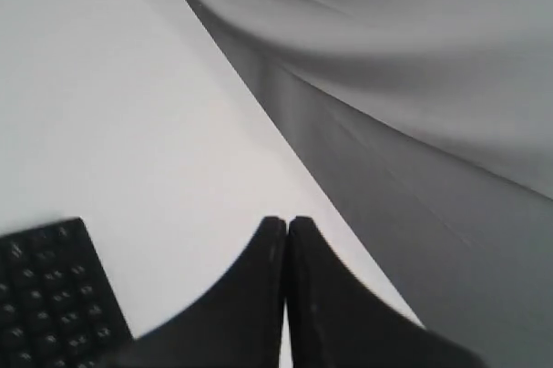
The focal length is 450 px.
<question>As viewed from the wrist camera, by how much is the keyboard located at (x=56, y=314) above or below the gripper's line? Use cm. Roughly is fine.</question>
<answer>Down by 17 cm</answer>
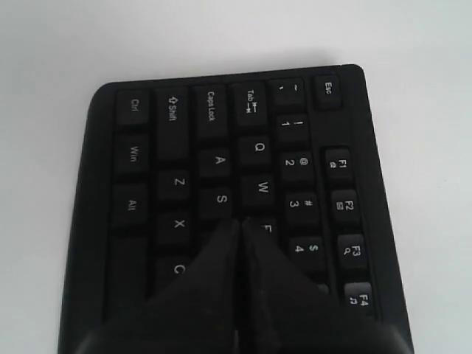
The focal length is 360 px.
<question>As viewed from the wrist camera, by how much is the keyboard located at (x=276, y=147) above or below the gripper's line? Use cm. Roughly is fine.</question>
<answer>Up by 2 cm</answer>
